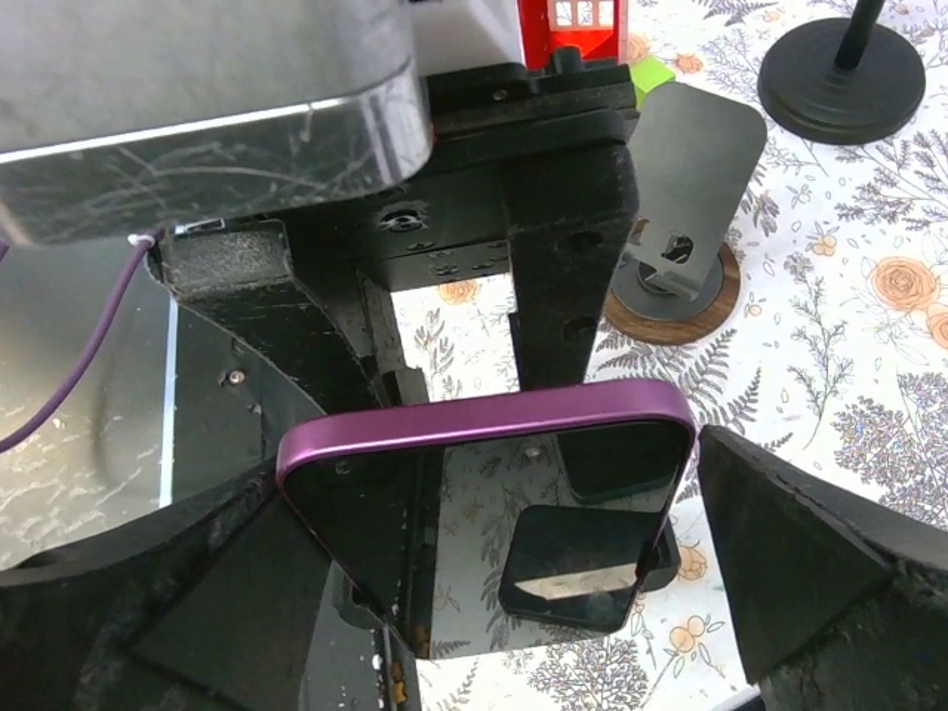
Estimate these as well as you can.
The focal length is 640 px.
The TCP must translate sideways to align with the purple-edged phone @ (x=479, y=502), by 0.3 inches to the left.
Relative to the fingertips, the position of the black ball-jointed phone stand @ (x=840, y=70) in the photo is higher.
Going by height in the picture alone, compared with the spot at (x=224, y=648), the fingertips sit higher.
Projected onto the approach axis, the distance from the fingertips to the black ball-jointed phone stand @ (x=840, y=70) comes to 14.4 inches.
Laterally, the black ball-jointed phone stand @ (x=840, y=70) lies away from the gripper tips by 8.8 inches to the right.
